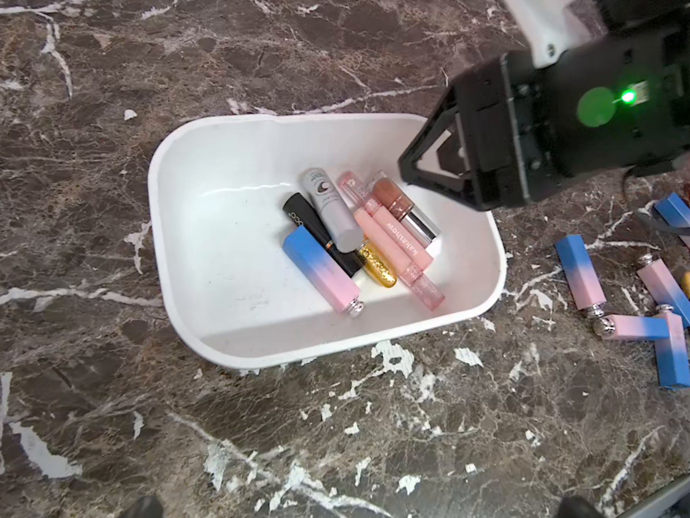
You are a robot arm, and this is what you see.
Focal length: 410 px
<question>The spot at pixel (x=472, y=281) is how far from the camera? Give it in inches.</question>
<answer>Roughly 13.2 inches.</answer>
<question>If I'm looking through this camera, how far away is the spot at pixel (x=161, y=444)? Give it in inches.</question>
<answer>It's roughly 10.5 inches from the lens.</answer>
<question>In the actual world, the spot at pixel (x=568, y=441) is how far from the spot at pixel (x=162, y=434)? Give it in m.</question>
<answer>Somewhere around 0.326 meters.</answer>
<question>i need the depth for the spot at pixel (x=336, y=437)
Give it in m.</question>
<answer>Roughly 0.296 meters.</answer>
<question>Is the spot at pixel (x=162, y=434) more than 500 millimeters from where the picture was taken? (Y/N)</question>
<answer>N</answer>
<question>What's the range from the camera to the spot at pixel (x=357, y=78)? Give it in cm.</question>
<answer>43.5 centimeters.</answer>
